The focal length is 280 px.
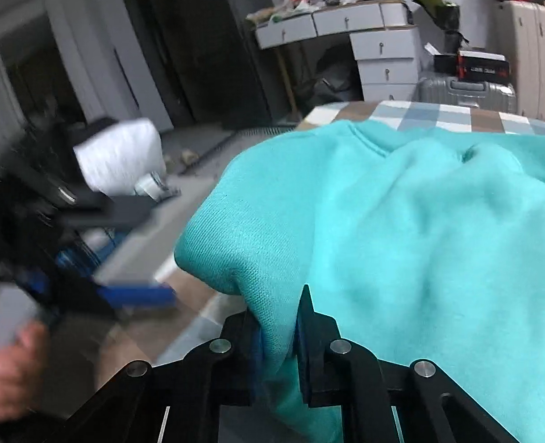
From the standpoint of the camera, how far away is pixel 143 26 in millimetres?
1906

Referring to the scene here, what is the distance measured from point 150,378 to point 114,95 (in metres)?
3.178

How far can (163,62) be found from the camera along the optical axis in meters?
2.117

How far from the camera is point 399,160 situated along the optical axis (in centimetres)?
19.0

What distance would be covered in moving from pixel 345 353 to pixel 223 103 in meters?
2.159

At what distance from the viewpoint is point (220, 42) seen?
1.560 metres

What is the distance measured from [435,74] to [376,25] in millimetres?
401

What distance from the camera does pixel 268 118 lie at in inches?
71.01

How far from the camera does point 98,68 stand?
2145 mm

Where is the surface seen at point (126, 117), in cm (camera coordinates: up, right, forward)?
(113.1, -160.2, 256.3)

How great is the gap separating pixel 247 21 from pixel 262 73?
0.375 m

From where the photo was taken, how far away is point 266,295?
8.8cm

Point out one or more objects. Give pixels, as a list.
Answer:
- checked bed cover [429, 113]
- teal sweatshirt [429, 248]

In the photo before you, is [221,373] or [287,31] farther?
[287,31]

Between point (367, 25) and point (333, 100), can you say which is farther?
point (333, 100)

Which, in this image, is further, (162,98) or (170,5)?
(162,98)

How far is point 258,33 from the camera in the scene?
1388mm

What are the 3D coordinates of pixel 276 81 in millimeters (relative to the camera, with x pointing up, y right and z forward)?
(961, 23, 1726)
